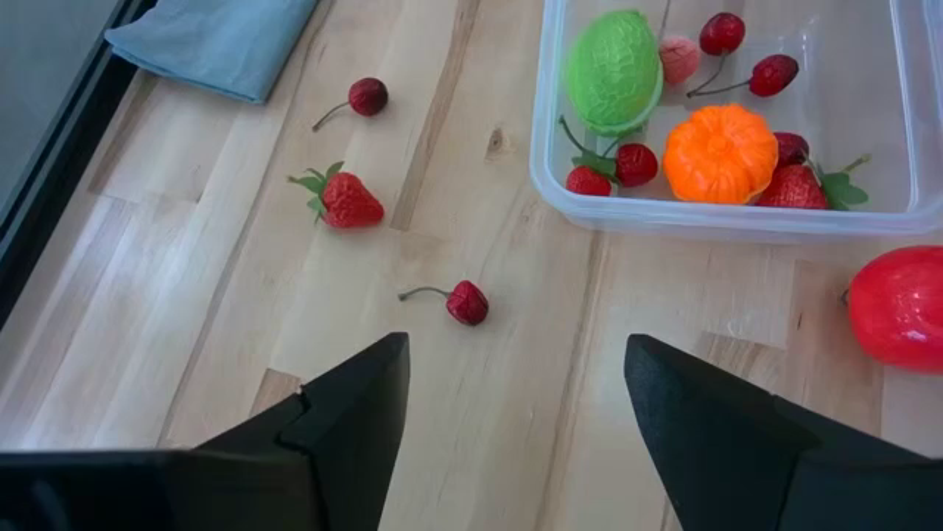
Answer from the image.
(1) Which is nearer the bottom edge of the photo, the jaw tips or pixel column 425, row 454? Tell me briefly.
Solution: Pixel column 425, row 454 is closer to the bottom edge than the jaw tips.
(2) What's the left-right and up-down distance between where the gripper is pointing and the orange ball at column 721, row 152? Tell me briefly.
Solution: Move 10.8 cm right and 3.1 cm up.
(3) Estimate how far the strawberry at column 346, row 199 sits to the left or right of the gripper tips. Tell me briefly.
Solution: Close to 8.3 cm left.
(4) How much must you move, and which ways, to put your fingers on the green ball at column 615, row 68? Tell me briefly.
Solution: It needs 6.0 cm right, 7.0 cm up and 16.4 cm forward.
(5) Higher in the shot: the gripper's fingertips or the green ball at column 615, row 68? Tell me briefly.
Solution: In the shot, the green ball at column 615, row 68 appears higher than the gripper's fingertips.
